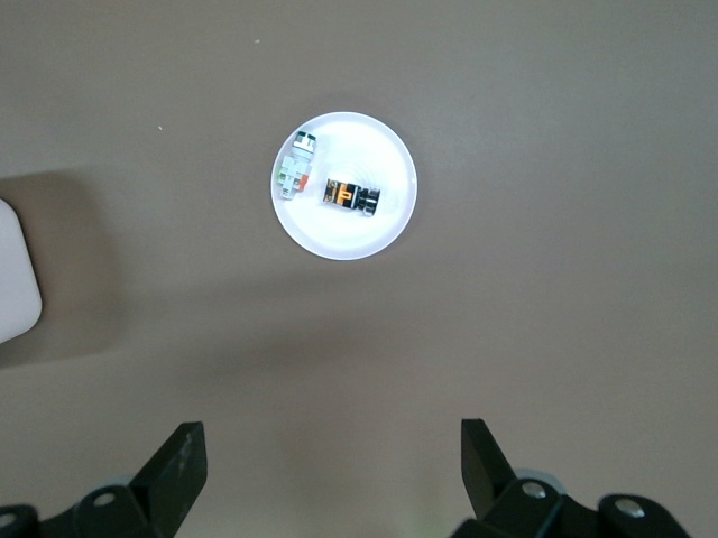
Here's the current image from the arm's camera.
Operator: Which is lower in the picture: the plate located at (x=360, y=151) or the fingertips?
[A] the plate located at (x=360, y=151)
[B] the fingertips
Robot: [B] the fingertips
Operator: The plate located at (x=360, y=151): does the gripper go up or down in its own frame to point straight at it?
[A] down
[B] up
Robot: [B] up
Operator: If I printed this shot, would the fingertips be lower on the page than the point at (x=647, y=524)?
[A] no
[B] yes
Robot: [A] no
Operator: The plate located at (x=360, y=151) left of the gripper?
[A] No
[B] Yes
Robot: [A] No
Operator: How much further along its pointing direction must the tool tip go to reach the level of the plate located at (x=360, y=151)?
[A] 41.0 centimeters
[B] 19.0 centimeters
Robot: [A] 41.0 centimeters
